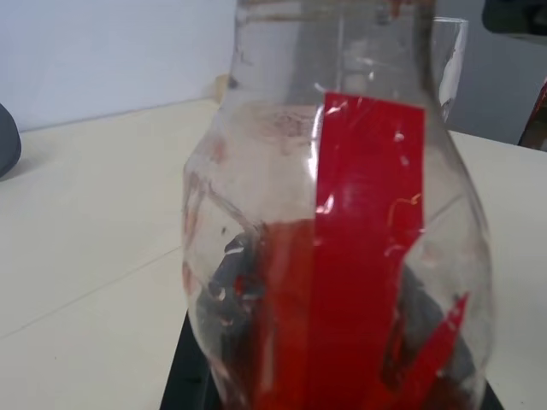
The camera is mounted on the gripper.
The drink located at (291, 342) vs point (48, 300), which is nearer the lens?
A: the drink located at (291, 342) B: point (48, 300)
A
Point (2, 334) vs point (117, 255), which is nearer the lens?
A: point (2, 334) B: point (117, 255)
A
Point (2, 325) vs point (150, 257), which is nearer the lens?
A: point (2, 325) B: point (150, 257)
A
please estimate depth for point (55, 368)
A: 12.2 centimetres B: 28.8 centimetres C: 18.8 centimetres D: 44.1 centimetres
C
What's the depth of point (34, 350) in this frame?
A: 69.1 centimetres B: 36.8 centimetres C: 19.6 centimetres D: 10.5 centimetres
C
